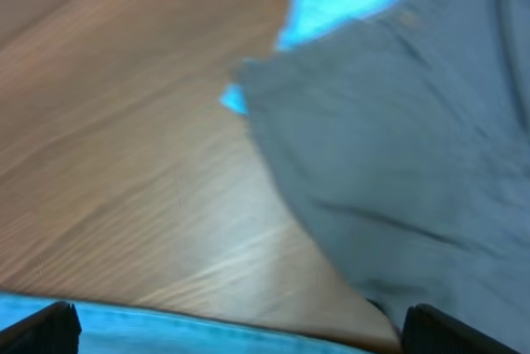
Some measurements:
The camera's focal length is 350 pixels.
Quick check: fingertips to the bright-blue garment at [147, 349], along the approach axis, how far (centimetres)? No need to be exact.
21 cm
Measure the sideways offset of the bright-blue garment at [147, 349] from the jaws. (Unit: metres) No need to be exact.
0.11 m left
